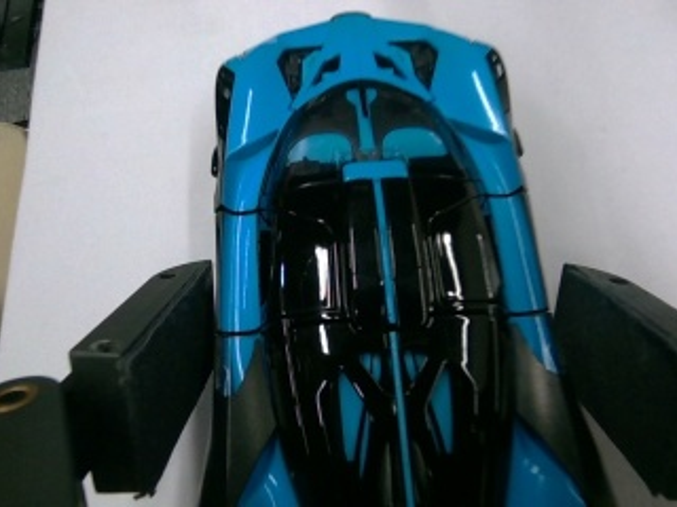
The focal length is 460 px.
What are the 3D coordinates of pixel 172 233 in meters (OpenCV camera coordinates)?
(-0.043, -0.005, 0.119)

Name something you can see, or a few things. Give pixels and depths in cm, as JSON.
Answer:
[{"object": "blue toy car", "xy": [371, 265], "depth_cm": 7.1}]

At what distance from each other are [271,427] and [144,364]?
2.0 cm

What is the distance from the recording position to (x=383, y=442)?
64mm

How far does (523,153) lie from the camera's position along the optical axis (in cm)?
12.4

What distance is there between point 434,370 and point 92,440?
48 mm

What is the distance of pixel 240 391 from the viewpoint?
70 millimetres

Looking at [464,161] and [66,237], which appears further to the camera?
[66,237]

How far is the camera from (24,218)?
121 mm

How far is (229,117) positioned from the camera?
0.293ft

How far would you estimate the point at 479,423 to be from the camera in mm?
66

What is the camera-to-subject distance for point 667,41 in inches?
5.41

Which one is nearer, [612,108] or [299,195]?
[299,195]

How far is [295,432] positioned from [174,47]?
126 mm

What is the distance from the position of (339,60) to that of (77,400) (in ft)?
0.255

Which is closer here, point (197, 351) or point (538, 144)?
point (197, 351)

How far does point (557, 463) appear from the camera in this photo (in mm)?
63

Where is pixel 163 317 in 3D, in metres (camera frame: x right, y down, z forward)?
(-0.026, 0.010, 0.070)
